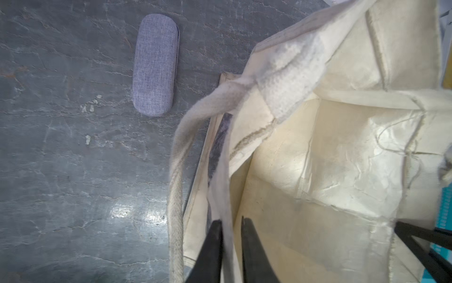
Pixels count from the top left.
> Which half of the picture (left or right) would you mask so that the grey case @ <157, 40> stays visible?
Right
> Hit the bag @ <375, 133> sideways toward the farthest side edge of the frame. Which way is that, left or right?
Left
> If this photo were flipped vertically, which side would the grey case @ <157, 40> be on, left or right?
Left
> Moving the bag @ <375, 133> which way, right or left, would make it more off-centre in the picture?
Right
